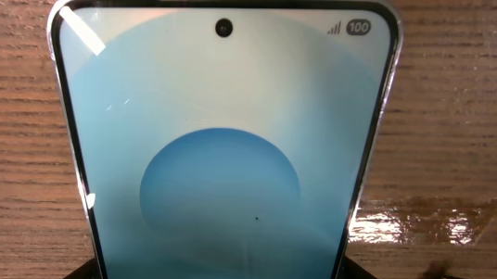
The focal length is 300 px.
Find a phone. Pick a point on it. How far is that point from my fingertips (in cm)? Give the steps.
Where the fingertips would meet: at (212, 274), depth: about 9.5 cm
Phone: at (224, 93), depth: about 6.7 cm
Ahead = object depth - fingertip depth = 6.7 - 9.5 = -2.8 cm
Right of the fingertips: about 0.3 cm
Down from the fingertips: about -5.0 cm
Distance = sqrt(ahead^2 + right^2 + down^2) = sqrt((-2.8)^2 + 0.3^2 + (-5.0)^2) = 5.7 cm
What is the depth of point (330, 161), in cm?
7.5
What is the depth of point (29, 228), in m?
0.093
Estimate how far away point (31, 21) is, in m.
0.068
